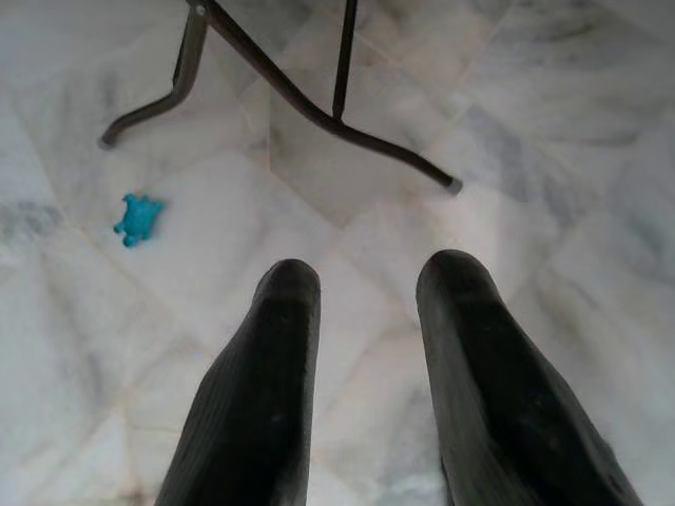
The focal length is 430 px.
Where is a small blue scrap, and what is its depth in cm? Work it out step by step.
Position in the image: (138, 217)
Endpoints: (129, 247), (146, 195)
Size in pixels = sqrt((146 - 129)^2 + (247 - 195)^2) = 55 px
True size: about 9.5 cm
Distance = focal length * true size / size in pixels = 430 * 9.5 / 55 = 74.3 cm
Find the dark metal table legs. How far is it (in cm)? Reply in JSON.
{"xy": [310, 105], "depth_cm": 55.5}
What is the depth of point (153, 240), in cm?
73.0
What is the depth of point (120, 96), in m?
0.82
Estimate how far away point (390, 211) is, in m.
0.72
